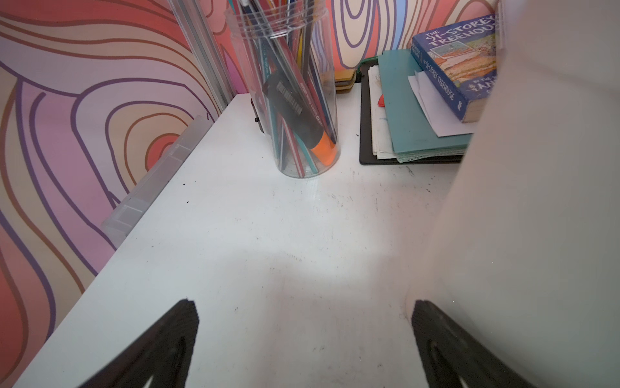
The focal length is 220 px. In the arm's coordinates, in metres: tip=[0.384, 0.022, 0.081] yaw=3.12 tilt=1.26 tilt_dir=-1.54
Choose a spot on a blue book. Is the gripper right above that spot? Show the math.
Blue book: pixel (453, 50)
Where the gripper would land: (328, 351)
Gap right in the picture ≈ 0.183 m
Gap up in the picture ≈ 0.282 m
Picture right, in the arm's axes = (cos(yaw), sin(yaw)) = (cos(3.12), sin(3.12)) = (-1.000, 0.022)
Picture up, in the arm's axes = (-sin(yaw), cos(yaw)) = (-0.022, -1.000)
Move = gap right × picture right + gap up × picture up = 0.183 × (-1.000, 0.022) + 0.282 × (-0.022, -1.000) = (-0.189, -0.278) m
New position = tip + move = (0.384, 0.022) + (-0.189, -0.278) = (0.195, -0.256) m
Distance to move = √((-0.189)² + (-0.278)²) = 0.336 m
Lined up (within 0.02 m)? 0.336 ≥ 0.02, so no
